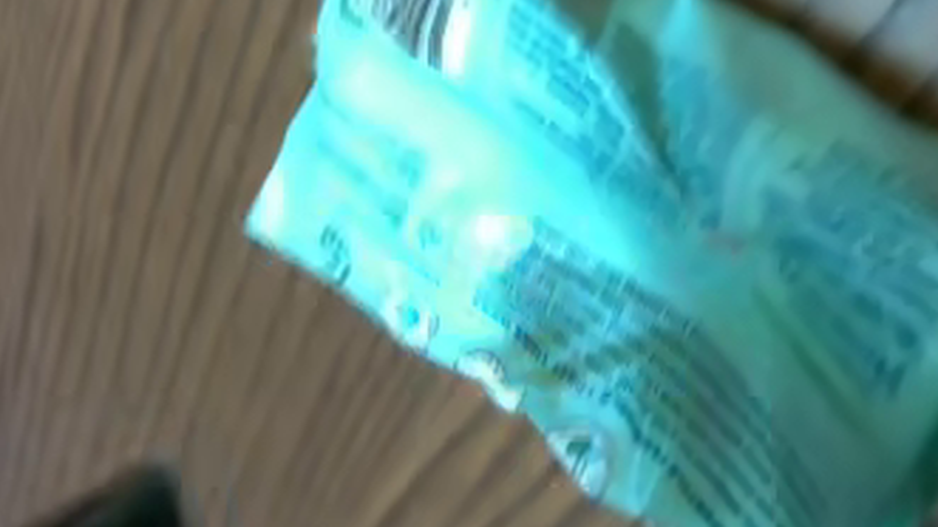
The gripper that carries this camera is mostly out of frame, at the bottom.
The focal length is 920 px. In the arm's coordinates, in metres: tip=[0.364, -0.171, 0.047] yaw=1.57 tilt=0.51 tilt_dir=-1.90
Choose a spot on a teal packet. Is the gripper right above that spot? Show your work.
Teal packet: pixel (743, 279)
Where the gripper would land: (641, 445)
Gap right in the image ≈ 0.006 m
Gap up in the image ≈ 0.017 m
Image right, in the arm's axes = (cos(yaw), sin(yaw)) = (cos(1.57), sin(1.57)) = (0.001, 1.000)
Image up, in the arm's axes = (-sin(yaw), cos(yaw)) = (-1.000, 0.001)
Move = gap right · image right + gap up · image up = 0.006 · (0.001, 1.000) + 0.017 · (-1.000, 0.001) = (-0.017, 0.006) m
Target = tip + move = (0.364, -0.171) + (-0.017, 0.006) = (0.347, -0.165) m
Distance to move = √((-0.017)² + 0.006²) = 0.018 m
Lined up (within 0.02 m)? 0.018 < 0.02, so yes
